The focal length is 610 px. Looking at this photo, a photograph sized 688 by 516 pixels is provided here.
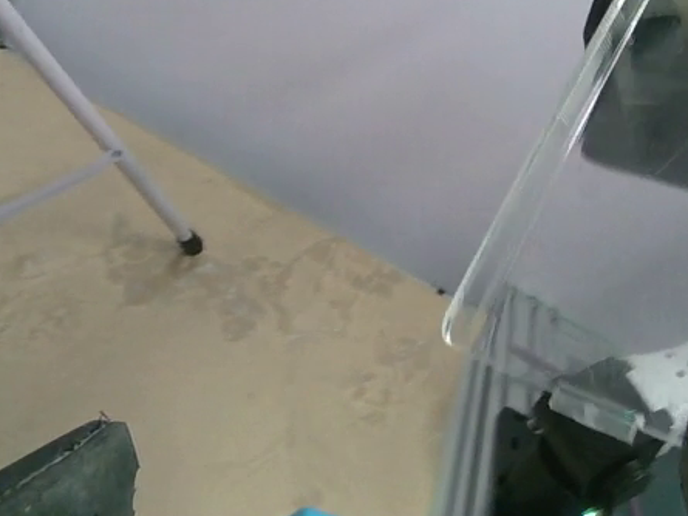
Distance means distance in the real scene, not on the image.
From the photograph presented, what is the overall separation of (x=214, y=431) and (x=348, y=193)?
1.245 ft

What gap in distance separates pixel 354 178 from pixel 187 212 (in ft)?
0.69

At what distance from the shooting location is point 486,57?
0.63 metres

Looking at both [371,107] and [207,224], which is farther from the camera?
[371,107]

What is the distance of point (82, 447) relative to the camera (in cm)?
8.6

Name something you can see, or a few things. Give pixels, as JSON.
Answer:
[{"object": "cover", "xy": [674, 159]}]

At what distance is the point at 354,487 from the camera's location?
451mm

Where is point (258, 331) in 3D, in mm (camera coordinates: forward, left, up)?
(535, 73, -63)

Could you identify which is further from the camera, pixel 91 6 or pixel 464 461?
pixel 91 6

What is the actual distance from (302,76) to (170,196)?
206 millimetres

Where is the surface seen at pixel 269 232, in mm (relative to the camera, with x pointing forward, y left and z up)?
(654, 78, 28)

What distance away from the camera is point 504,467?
1.699 feet

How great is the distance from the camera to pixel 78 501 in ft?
0.28

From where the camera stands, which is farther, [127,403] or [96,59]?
[96,59]

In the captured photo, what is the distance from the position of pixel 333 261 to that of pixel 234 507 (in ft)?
1.00

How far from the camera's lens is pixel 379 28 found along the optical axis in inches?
25.51

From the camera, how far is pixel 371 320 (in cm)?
60.9

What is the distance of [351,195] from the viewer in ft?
2.45
